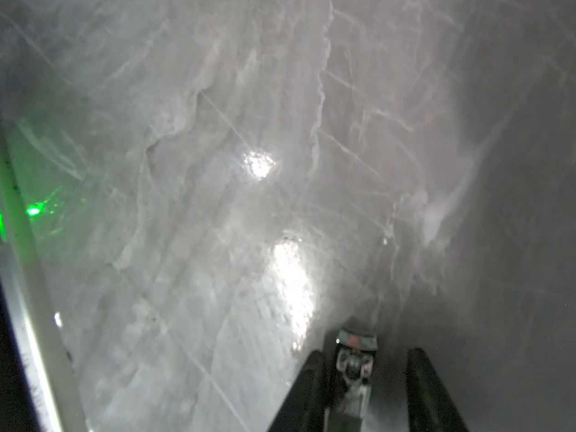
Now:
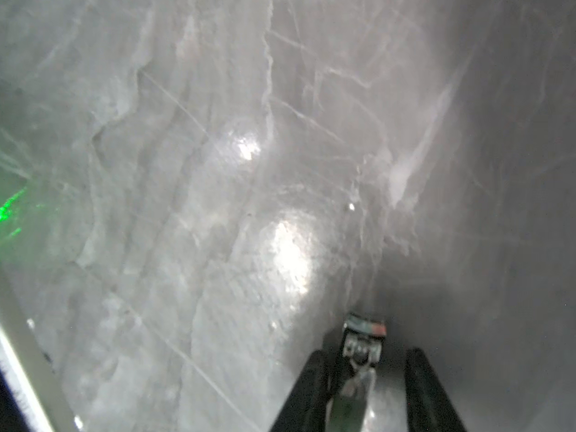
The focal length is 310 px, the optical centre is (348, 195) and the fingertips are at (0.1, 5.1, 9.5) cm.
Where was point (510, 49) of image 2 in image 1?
[548, 111]
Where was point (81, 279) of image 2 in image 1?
[114, 282]
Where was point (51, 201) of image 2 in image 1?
[98, 203]
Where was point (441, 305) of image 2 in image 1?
[465, 348]
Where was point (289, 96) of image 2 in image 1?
[336, 131]
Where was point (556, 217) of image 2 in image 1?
out of view
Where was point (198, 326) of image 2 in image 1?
[221, 342]
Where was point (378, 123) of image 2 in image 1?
[418, 165]
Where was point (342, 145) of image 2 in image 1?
[381, 182]
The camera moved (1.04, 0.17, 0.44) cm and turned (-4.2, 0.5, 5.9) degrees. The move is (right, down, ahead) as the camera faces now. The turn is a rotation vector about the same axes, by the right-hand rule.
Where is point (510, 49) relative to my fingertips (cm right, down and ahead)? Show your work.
Same point in image 1: (548, 111)
Lens distortion: small
With the camera's turn undone = (548, 111) rotated by (4.2, -0.5, -5.9) degrees = (538, 66)
Disparity in x = 538 − 510 = 28 px
Pixels from centre = 538 − 348 = 190 px
Depth = (focal length × move right − pixels from centre × move ahead) ÷ disparity = (310 × 1.04 − 190 × 0.44) ÷ 28 = (322.4 − 83.6) ÷ 28 = 238.8 ÷ 28 = 8.5 cm
Right of the camera ≈ 4.4 cm
Down from the camera ≈ -3.7 cm
From the fingertips = (right, down, depth) − fingertips = (4.4, -3.7, 8.5) − (0.1, 5.1, 9.5) = (4.3, -8.8, -1.0) cm
Is that point where the fingertips would close? no
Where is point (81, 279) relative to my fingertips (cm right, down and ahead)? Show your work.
Same point in image 1: (114, 282)
Lens distortion: small
With the camera's turn undone = (114, 282) rotated by (4.2, -0.5, -5.9) degrees = (123, 282)
Disparity in x = 123 − 81 = 42 px
Pixels from centre = 123 − 348 = -225 px
Depth = (focal length × move right − pixels from centre × move ahead) ÷ disparity = (310 × 1.04 − (-225) × 0.44) ÷ 42 = (322.4 − (-99)) ÷ 42 = 421.4 ÷ 42 = 10.0 cm
Right of the camera = (x − centre x) × depth ÷ focal length = (81 − 348) × 10.0 ÷ 310 = -8.6 cm
Down from the camera = (y − centre y) × depth ÷ focal length = (279 − 195) × 10.0 ÷ 310 = 2.7 cm
From the fingertips = (right, down, depth) − fingertips = (-8.6, 2.7, 10.0) − (0.1, 5.1, 9.5) = (-8.7, -2.4, 0.5) cm
Is that point where the fingertips would close? no
